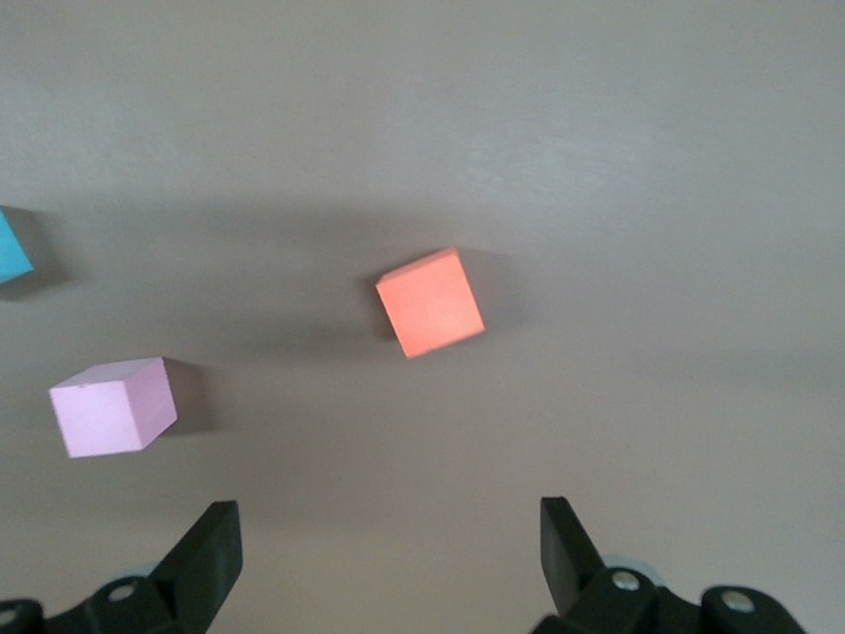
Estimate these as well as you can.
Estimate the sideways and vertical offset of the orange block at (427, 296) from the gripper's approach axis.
right 1.4 cm / up 5.1 cm
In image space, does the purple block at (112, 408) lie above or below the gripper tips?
above
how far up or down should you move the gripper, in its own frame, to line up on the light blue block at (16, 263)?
up 7.6 cm
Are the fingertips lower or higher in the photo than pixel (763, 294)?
lower
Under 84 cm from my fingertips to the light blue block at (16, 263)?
yep
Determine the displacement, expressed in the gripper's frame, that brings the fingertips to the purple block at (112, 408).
left 23.1 cm / down 3.7 cm / forward 23.1 cm
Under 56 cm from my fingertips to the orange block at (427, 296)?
yep
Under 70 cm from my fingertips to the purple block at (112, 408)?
yep
